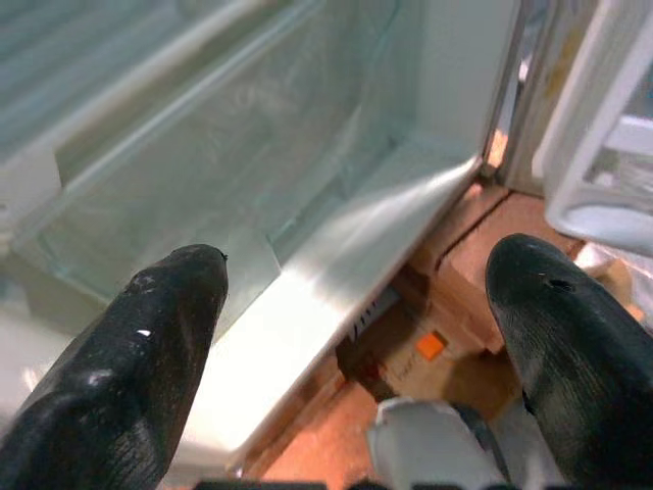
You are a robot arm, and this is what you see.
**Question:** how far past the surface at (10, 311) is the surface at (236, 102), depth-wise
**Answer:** 46 millimeters

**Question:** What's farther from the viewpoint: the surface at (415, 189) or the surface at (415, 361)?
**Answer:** The surface at (415, 361)

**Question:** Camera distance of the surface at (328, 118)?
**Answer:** 359 millimeters

